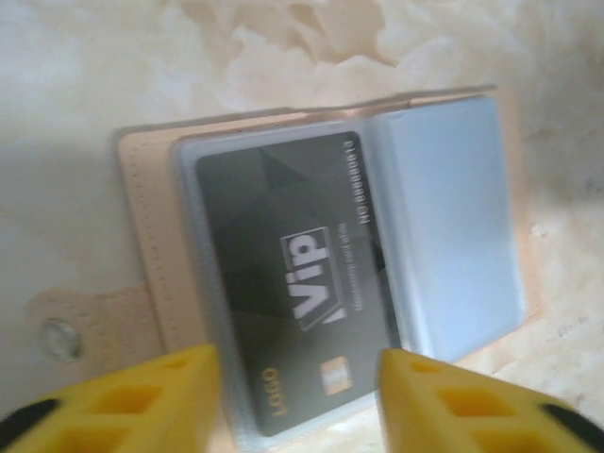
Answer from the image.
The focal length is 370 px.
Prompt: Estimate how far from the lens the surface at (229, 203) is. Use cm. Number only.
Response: 10.9

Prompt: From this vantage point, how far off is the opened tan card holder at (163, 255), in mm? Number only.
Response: 105

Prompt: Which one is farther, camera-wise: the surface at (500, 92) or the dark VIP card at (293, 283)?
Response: surface at (500, 92)

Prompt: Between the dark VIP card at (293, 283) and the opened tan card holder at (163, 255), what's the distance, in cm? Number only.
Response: 3.9

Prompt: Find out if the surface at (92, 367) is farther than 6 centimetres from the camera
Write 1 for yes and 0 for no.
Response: 1

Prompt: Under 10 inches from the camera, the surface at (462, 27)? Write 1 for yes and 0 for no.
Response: 1

